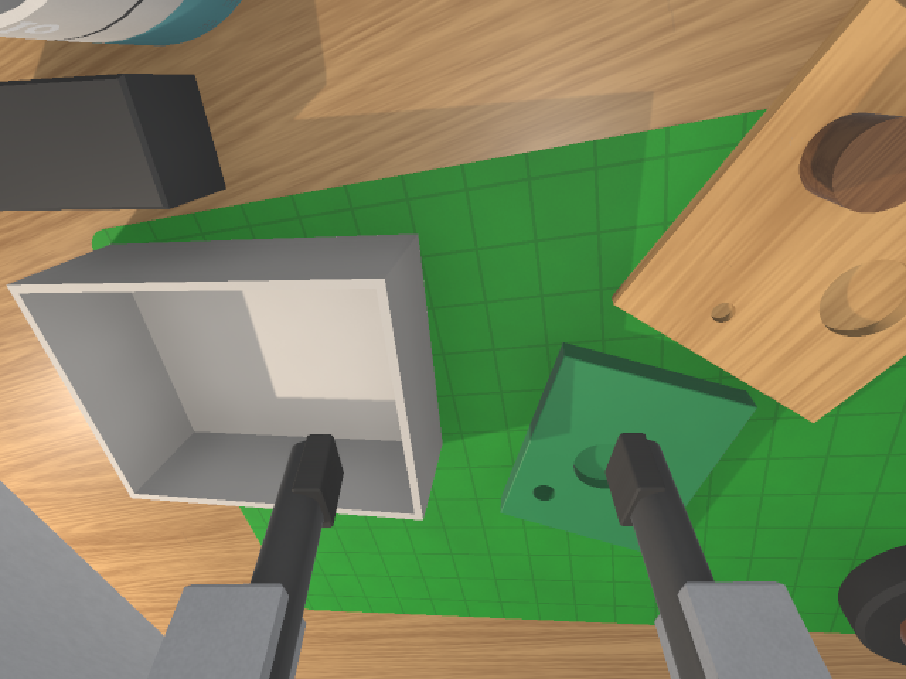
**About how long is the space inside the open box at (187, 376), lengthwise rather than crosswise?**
152 millimetres.

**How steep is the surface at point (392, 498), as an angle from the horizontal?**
90 deg.

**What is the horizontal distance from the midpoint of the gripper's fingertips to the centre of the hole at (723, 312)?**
96 millimetres.

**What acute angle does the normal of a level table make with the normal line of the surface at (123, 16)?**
89 deg.

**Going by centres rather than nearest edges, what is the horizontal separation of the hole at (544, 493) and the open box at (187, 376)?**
159 millimetres.

